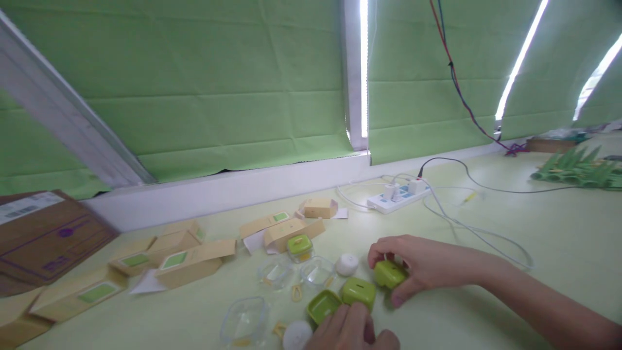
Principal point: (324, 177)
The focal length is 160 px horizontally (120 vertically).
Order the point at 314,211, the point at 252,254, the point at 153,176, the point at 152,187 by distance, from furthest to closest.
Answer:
the point at 153,176 → the point at 152,187 → the point at 314,211 → the point at 252,254

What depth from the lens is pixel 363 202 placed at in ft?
1.57

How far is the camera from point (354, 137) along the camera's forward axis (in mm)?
640

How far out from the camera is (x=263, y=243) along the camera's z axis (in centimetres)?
33.5

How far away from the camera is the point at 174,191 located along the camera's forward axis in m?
0.45

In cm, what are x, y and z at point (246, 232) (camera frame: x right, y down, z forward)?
(-17.7, 16.7, 35.9)

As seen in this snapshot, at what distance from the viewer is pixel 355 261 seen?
26.7cm

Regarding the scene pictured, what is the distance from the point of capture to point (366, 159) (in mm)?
612

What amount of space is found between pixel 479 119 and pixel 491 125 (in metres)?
0.14

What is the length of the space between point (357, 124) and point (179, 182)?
0.64 metres

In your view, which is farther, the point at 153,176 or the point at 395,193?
the point at 153,176

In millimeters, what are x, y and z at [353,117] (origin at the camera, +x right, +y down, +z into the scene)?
(110, -301, 598)

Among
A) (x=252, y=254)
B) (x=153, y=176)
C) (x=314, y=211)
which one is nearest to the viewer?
(x=252, y=254)

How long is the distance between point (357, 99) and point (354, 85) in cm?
5.4

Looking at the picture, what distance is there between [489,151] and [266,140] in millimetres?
1078

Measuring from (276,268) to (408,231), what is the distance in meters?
0.29

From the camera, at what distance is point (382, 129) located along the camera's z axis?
0.58 meters

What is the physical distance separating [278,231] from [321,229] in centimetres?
10.1

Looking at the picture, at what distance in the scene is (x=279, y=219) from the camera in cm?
38.0

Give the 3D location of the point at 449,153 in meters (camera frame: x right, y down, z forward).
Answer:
(0.583, -0.144, 0.738)

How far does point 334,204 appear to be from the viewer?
1.440 feet
